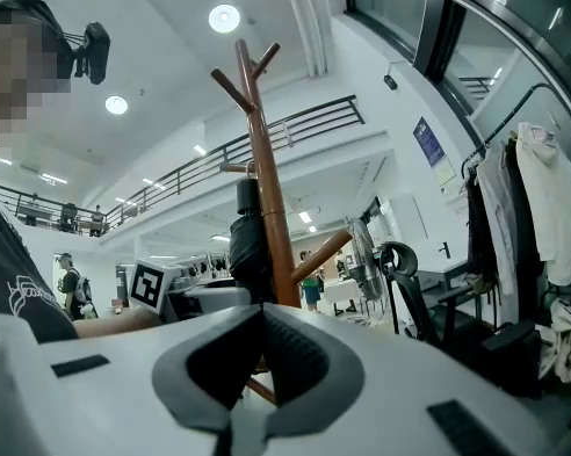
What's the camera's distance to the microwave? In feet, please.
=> I can't find the microwave in this picture.
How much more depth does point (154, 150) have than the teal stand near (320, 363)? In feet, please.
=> The camera can't see the teal stand from here.
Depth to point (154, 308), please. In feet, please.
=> The depth is 0.6 feet.
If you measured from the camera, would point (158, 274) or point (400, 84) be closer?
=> The nearer one is point (158, 274).
